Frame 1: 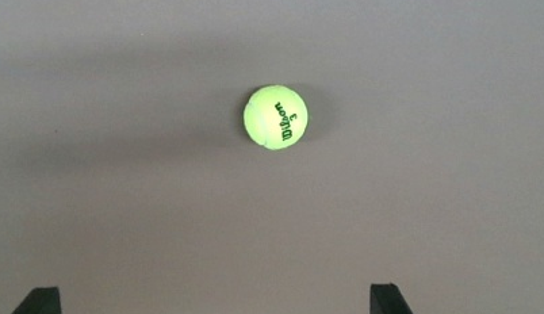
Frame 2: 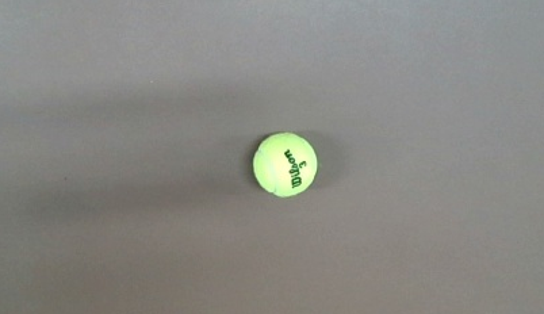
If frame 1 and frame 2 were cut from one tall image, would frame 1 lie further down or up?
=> down
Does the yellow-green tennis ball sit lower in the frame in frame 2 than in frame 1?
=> yes
